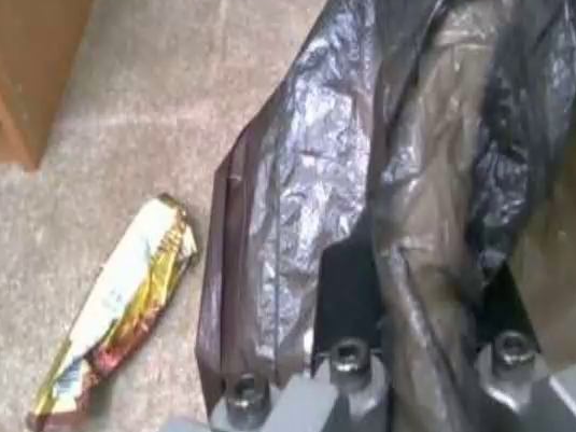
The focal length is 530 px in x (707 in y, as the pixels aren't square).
the spot at pixel (x=9, y=395) depth: 0.528 metres
depth reading for the spot at pixel (x=298, y=222): 0.150 metres
the spot at pixel (x=92, y=358) depth from viewpoint: 0.498 metres
lens-to-spot at pixel (x=288, y=278) distance: 0.149 metres
nearest pick (the spot at pixel (x=157, y=288), the spot at pixel (x=183, y=65)): the spot at pixel (x=157, y=288)
the spot at pixel (x=62, y=154) / the spot at pixel (x=298, y=222) distance: 0.595 metres
sensor-to-spot at pixel (x=62, y=154) distance: 0.676 metres
